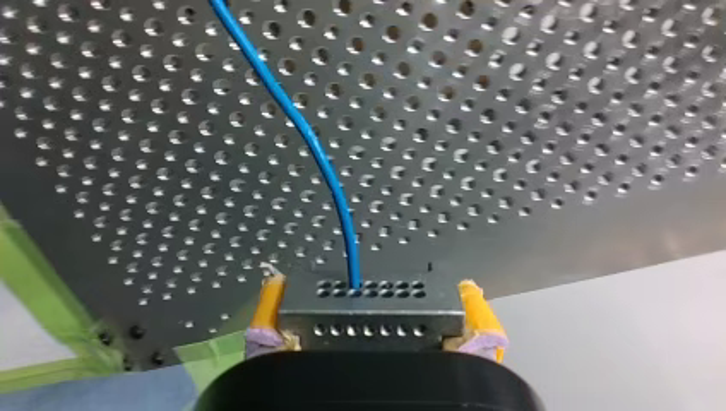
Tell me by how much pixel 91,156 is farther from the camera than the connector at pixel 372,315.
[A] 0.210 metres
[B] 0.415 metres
A
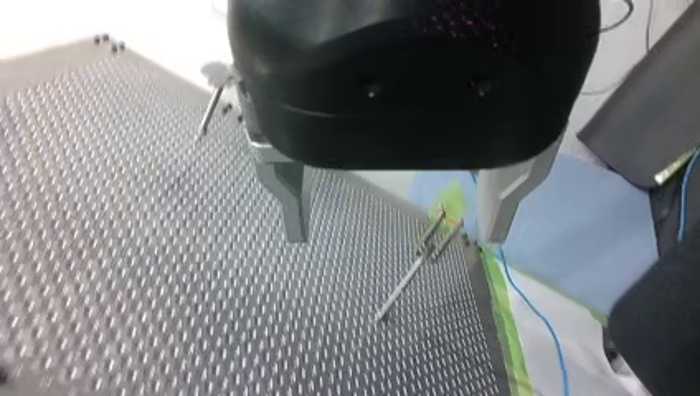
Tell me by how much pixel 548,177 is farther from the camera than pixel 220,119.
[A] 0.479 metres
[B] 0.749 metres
A
